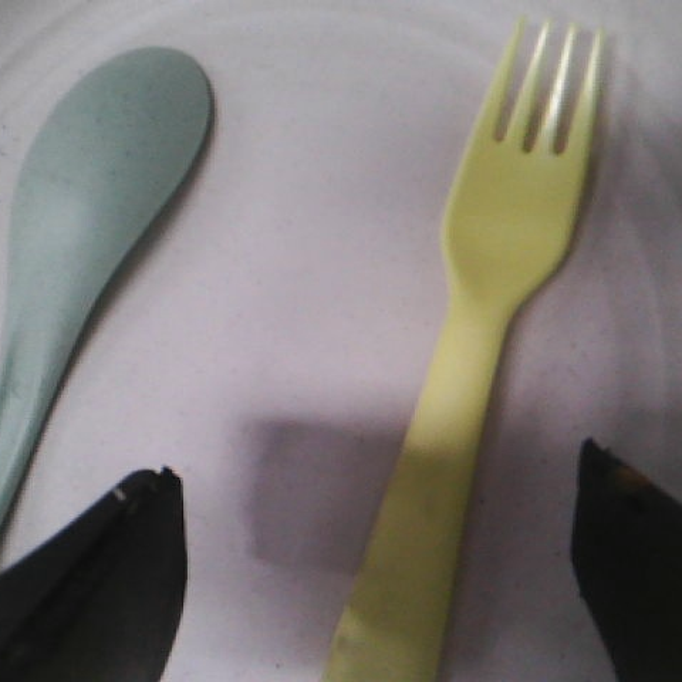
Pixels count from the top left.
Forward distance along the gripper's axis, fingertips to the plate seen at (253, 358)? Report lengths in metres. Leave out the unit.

0.045

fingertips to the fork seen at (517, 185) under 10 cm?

yes

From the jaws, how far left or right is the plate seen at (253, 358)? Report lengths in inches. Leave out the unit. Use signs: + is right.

-1.1

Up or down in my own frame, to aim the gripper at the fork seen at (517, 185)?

up

